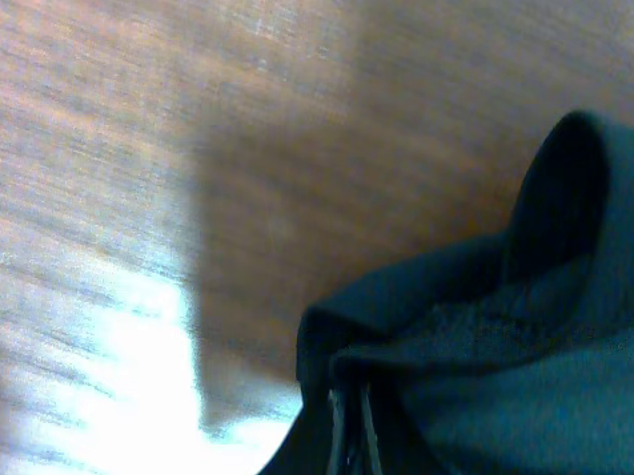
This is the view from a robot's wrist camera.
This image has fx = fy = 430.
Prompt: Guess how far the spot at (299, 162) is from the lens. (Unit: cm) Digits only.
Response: 9.0

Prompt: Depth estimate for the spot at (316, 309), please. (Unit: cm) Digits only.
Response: 9.4

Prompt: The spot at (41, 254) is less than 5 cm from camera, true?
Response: No.

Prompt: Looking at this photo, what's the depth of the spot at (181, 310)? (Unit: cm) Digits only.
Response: 9.6

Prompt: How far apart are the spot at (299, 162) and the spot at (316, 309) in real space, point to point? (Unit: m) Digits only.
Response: 0.031

